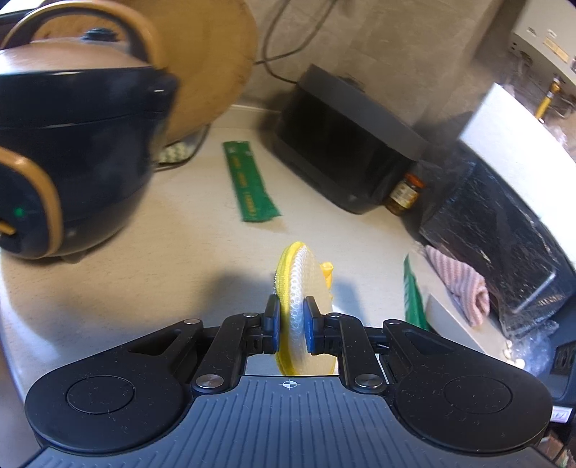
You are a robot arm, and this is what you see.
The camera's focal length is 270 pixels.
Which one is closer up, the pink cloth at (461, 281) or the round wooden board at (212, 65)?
It's the round wooden board.
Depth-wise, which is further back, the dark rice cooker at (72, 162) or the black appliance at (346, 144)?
I think the black appliance.
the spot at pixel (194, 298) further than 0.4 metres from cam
No
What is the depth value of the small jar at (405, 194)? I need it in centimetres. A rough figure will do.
Somewhere near 69 centimetres.
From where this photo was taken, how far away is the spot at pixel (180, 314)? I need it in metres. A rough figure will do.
0.23 metres or so.
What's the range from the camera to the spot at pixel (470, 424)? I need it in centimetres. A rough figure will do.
About 4 centimetres from the camera.
